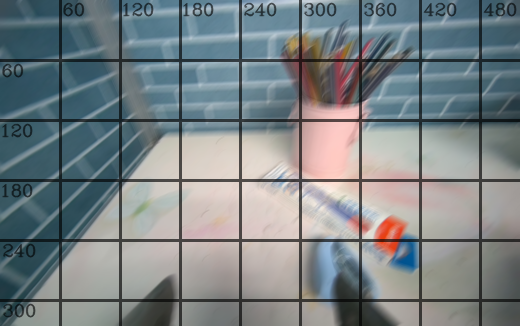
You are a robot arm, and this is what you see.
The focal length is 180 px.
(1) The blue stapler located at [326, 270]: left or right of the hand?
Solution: right
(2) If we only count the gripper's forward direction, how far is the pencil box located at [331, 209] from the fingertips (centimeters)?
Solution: 13.4
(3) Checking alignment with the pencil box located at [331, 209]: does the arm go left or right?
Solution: right
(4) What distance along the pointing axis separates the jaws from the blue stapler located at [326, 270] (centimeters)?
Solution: 5.5
